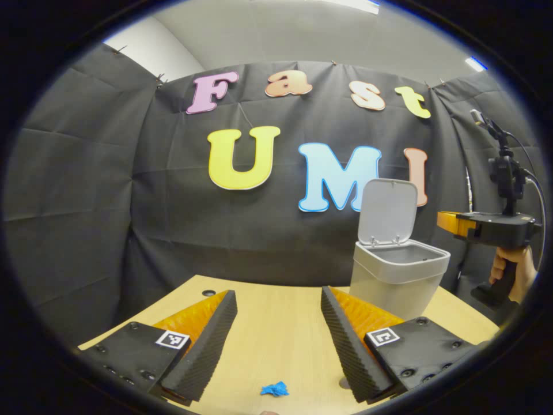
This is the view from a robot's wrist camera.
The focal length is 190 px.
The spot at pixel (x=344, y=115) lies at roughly 0.694 m from the camera.
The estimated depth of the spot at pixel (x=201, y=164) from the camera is 0.767 m.
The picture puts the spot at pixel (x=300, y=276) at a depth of 0.755 m.
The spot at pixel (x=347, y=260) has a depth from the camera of 0.736 m.
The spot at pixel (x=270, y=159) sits 0.731 m from the camera.
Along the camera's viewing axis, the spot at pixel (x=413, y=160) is 0.603 m out.
